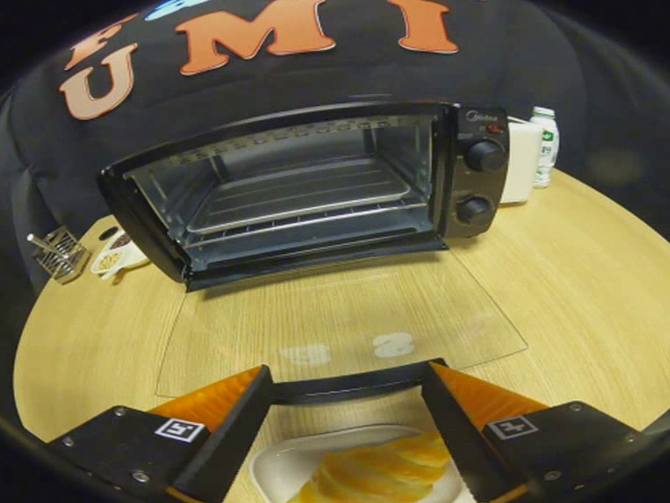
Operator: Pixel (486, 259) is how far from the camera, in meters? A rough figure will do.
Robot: Roughly 0.33 meters from the viewpoint.
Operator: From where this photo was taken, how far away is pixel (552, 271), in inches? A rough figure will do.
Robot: It's about 12 inches away.
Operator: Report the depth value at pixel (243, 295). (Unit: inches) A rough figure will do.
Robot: Depth: 13 inches.
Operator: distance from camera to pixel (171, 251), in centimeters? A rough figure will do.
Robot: Estimated at 29 centimeters.
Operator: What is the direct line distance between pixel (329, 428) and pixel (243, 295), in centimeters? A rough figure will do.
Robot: It's about 20 centimeters.
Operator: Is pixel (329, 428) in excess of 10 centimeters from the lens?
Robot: yes
